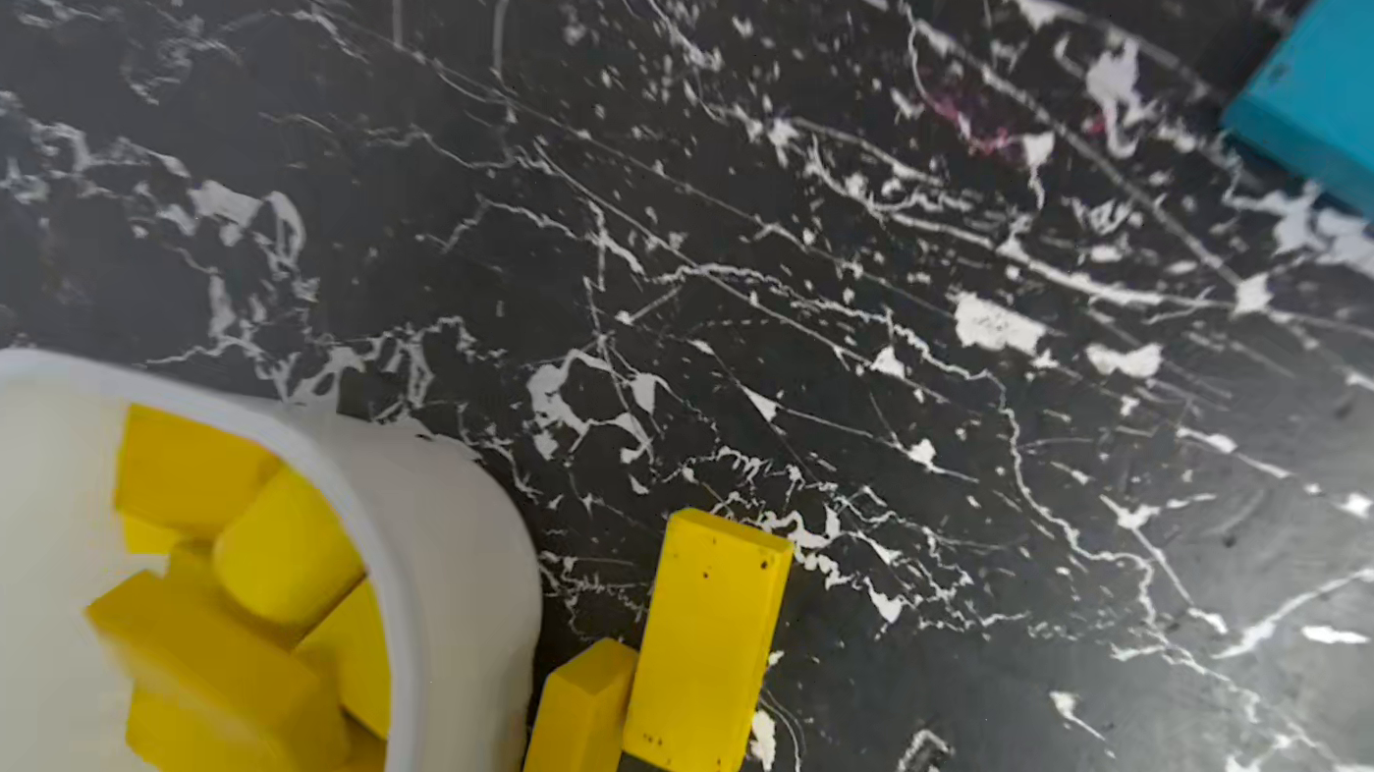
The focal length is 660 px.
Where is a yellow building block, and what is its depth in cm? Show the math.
Pixel: (724, 565)
Edge pixels: (644, 636), (765, 665)
Size in pixels = √((765 - 644)² + (665 - 636)²) = 124 px
Actual size ≈ 3.1 cm
Depth = focal length × actual size / size in pixels = 660 × 3.1 / 124 = 16.5 cm
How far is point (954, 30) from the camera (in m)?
0.148
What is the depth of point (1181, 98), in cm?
13.6
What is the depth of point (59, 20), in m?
0.232
